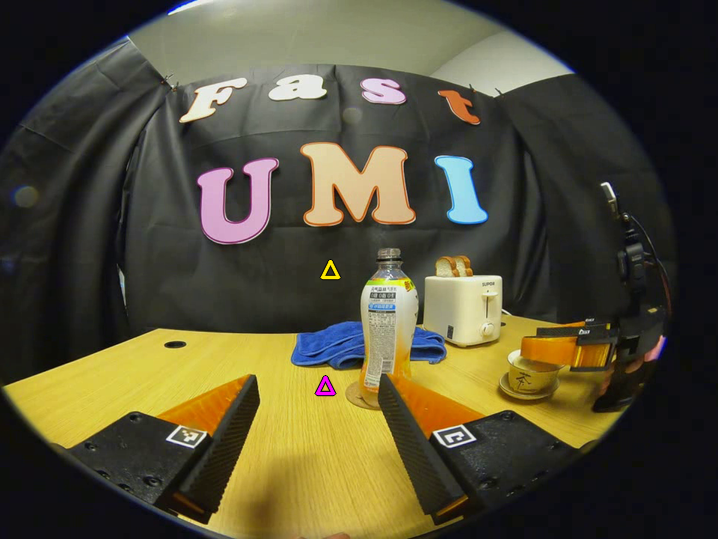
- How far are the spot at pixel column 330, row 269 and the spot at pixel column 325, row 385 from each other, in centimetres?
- 53.0 centimetres
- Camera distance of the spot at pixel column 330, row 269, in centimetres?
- 81.1 centimetres
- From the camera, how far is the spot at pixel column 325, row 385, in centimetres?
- 32.4 centimetres
